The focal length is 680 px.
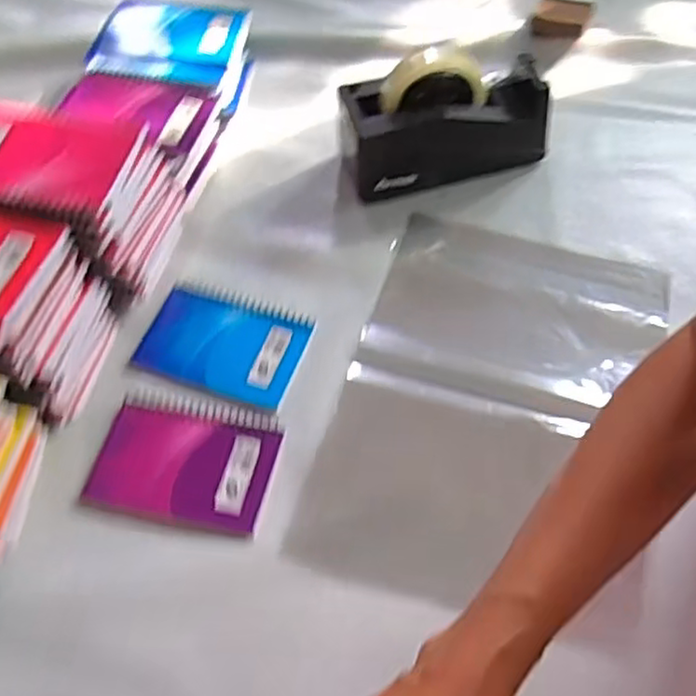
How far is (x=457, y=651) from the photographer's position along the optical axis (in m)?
0.27

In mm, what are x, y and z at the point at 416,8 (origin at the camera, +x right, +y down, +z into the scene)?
(88, -435, 823)

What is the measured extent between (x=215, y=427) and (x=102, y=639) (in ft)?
0.51

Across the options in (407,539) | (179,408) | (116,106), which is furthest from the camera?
(116,106)

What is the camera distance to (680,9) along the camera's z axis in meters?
0.81

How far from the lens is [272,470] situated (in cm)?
53.3

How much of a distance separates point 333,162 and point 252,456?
312mm

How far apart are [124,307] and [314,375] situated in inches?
6.81

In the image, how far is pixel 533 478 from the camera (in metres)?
0.53

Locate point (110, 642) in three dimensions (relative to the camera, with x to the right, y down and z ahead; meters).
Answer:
(-0.151, 0.189, 0.489)

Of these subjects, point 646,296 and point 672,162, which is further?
point 672,162

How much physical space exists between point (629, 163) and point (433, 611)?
0.49 meters

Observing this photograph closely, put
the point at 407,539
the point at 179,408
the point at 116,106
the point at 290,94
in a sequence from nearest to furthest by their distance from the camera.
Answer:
the point at 407,539, the point at 179,408, the point at 116,106, the point at 290,94

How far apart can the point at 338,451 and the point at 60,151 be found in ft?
1.03

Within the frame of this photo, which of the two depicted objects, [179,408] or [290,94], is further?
[290,94]

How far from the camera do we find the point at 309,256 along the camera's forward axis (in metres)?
0.63

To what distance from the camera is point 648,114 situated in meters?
0.72

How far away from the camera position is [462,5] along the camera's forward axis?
32.56 inches

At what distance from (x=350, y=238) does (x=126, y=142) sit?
0.21 meters

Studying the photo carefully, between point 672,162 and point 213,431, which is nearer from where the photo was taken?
point 213,431

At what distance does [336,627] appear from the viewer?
1.572 feet

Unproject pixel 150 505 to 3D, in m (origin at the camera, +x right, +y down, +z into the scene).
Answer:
(-0.139, 0.111, 0.527)

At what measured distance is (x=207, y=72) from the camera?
680mm
